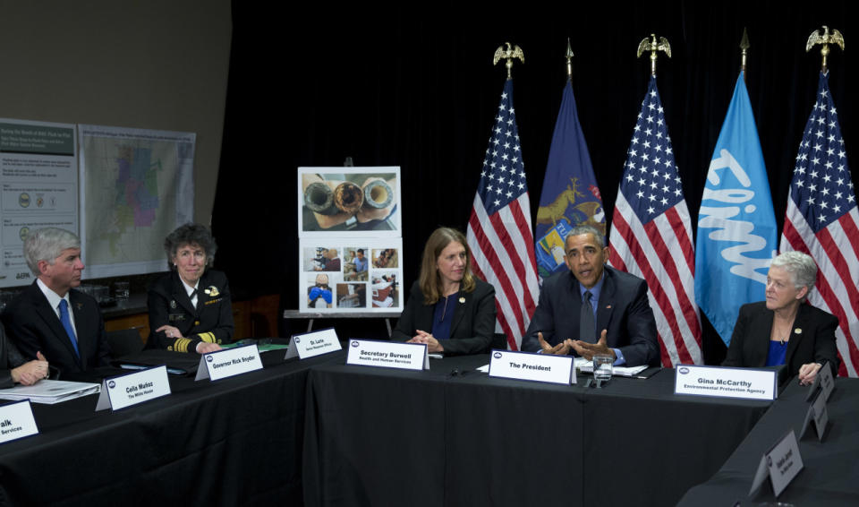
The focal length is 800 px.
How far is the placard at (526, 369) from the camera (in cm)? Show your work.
Opposite edges: (489, 362), (575, 371)
True size ≈ 30.2 cm
Size in pixels = √((575 − 489)² + (371 − 362)²) = 86 px
Distance from the camera = focal length × true size ÷ size in pixels = 800 × 30.2 ÷ 86 = 280.9 cm
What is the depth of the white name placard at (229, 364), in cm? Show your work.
Opposite edges: (196, 373), (260, 357)
True size ≈ 24.4 cm
Size in pixels = √((260 − 196)² + (373 − 357)²) = 66 px
Distance from the camera = focal length × true size ÷ size in pixels = 800 × 24.4 ÷ 66 = 295.8 cm
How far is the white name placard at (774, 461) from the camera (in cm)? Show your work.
Opposite edges: (798, 439), (749, 496)
True size ≈ 15.7 cm
Size in pixels = √((798 − 749)² + (496 − 439)²) = 75 px
Distance from the camera = focal length × true size ÷ size in pixels = 800 × 15.7 ÷ 75 = 167.5 cm
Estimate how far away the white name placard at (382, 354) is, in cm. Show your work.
Opposite edges: (347, 351), (427, 357)
True size ≈ 31.1 cm
Size in pixels = √((427 − 347)² + (357 − 351)²) = 80 px
Distance from the camera = focal length × true size ÷ size in pixels = 800 × 31.1 ÷ 80 = 311.0 cm
